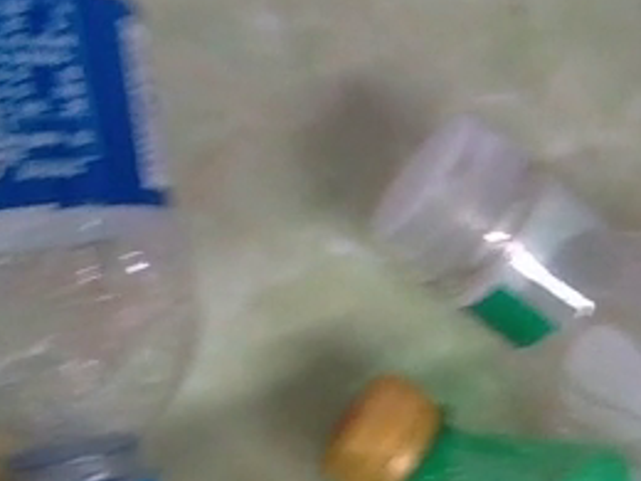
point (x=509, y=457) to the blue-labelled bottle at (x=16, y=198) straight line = 0.123 m.
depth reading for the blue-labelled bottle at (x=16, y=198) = 0.177 m.
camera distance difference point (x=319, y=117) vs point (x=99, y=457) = 0.076 m.
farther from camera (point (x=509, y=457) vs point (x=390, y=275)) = Point (x=390, y=275).
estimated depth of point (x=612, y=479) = 0.216 m.
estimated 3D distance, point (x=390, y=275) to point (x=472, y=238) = 0.043 m.
